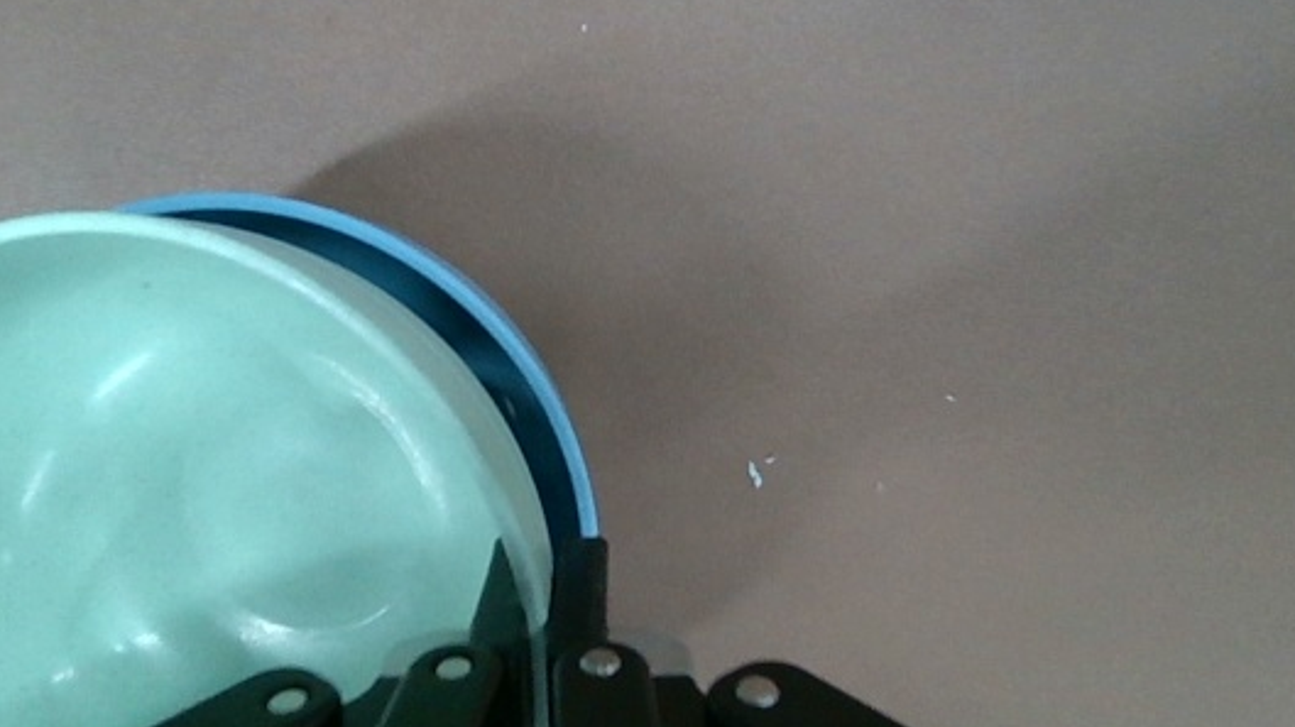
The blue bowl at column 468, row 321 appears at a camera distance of 19.1 centimetres.
